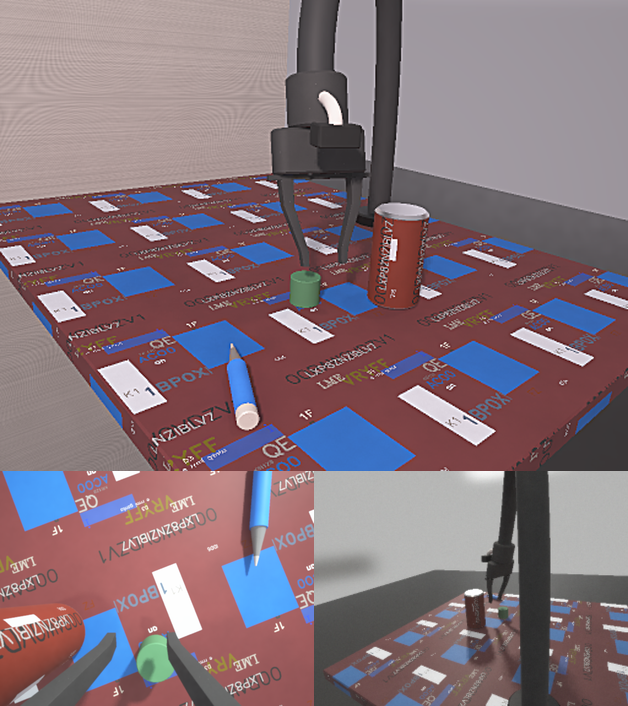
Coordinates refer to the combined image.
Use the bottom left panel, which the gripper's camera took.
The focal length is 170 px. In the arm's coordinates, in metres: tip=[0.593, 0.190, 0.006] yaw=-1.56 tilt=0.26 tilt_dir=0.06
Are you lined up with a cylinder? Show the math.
Cylinder: at (154, 659)
Going straight down, the gripper lands at: (145, 625)
Error right in the image ≈ 0.010 m
Error up in the image ≈ -0.026 m
Image right, in the arm's axes = (cos(yaw), sin(yaw)) = (cos(-1.56), sin(-1.56)) = (0.011, -1.000)
Image up, in the arm's axes = (-sin(yaw), cos(yaw)) = (1.000, 0.011)
Move = error right × image right + error up × image up = 0.010 × (0.011, -1.000) + (-0.026) × (1.000, 0.011) = (-0.026, -0.010) m
Target = tip + move = (0.593, 0.190) + (-0.026, -0.010) = (0.567, 0.180) m
Length of the move = √((-0.026)² + (-0.010)²) = 0.028 m
Lined up (within 0.02 m)? 0.028 ≥ 0.02, so no
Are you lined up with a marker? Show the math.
Marker: at (259, 509)
Going straight down, the gripper lands at: (145, 625)
Error right in the image ≈ 0.123 m
Error up in the image ≈ 0.128 m
Image right, in the arm's axes = (cos(yaw), sin(yaw)) = (cos(-1.56), sin(-1.56)) = (0.011, -1.000)
Image up, in the arm's axes = (-sin(yaw), cos(yaw)) = (1.000, 0.011)
Move = error right × image right + error up × image up = 0.123 × (0.011, -1.000) + 0.128 × (1.000, 0.011) = (0.129, -0.122) m
Target = tip + move = (0.593, 0.190) + (0.129, -0.122) = (0.722, 0.068) m
Length of the move = √(0.129² + (-0.122)²) = 0.178 m
Lined up (within 0.02 m)? 0.178 ≥ 0.02, so no
